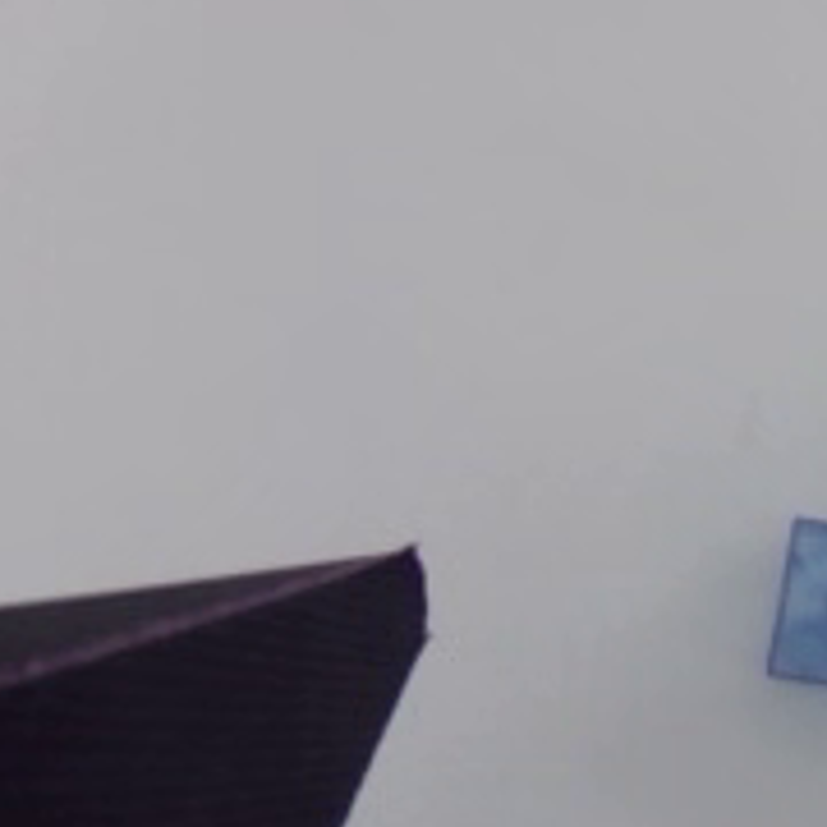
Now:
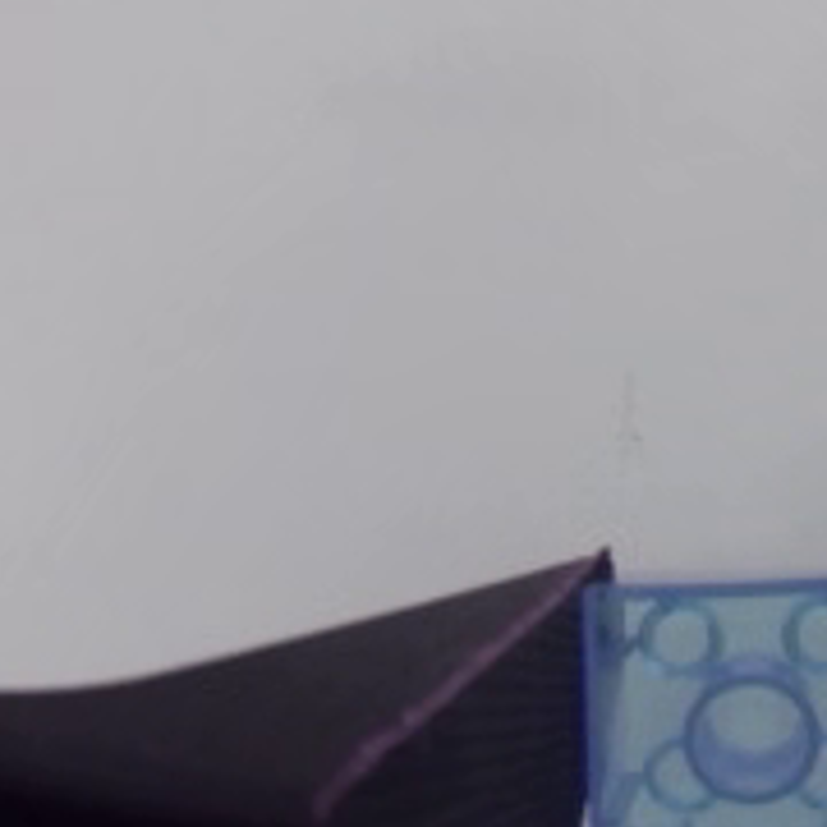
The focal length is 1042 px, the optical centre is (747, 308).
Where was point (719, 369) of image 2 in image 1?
[812, 405]
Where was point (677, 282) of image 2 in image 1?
[796, 342]
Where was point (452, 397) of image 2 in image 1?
[624, 385]
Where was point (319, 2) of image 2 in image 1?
[569, 86]
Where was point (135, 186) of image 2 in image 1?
[398, 181]
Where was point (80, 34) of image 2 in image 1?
[362, 52]
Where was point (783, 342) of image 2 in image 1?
out of view
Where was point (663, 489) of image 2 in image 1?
[760, 475]
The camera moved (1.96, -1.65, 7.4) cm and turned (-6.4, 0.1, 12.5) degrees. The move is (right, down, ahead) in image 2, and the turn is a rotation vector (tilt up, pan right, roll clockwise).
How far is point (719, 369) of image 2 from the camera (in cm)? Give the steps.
Match in image 1: (812, 405)
Lens distortion: small
Corrected for the turn = (812, 405) rotated by (6.4, -0.1, -12.5) degrees = (817, 273)
Disparity in x = 817 - 719 = 98 px
Pixels from centre = 817 - 747 = 70 px
Depth = (focal length · move right - pixels from centre · move ahead) / disparity = (1042 · 1.96 - 70 · 7.4) / 98 = (2042.32 - 518) / 98 = 1524.32 / 98 = 15.6 cm
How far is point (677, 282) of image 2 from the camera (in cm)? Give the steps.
Match in image 1: (796, 342)
Lens distortion: small
Corrected for the turn = (796, 342) rotated by (6.4, -0.1, -12.5) degrees = (788, 215)
Disparity in x = 788 - 677 = 111 px
Pixels from centre = 788 - 747 = 41 px
Depth = (focal length · move right - pixels from centre · move ahead) / disparity = (1042 · 1.96 - 41 · 7.4) / 111 = (2042.32 - 303.4) / 111 = 1738.92 / 111 = 15.7 cm
